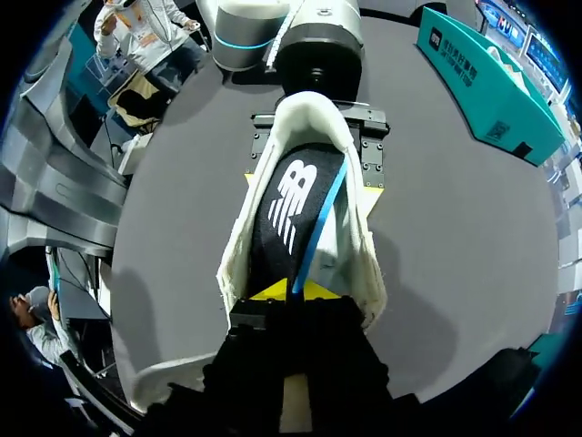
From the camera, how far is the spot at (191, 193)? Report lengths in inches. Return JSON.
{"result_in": 9}
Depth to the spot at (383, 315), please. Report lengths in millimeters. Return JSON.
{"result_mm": 157}
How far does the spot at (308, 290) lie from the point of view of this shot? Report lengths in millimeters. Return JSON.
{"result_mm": 99}
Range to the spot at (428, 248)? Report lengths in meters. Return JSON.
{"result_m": 0.17}
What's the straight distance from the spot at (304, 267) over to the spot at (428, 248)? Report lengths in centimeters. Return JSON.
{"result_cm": 16}
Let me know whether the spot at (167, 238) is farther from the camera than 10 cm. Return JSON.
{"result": true}
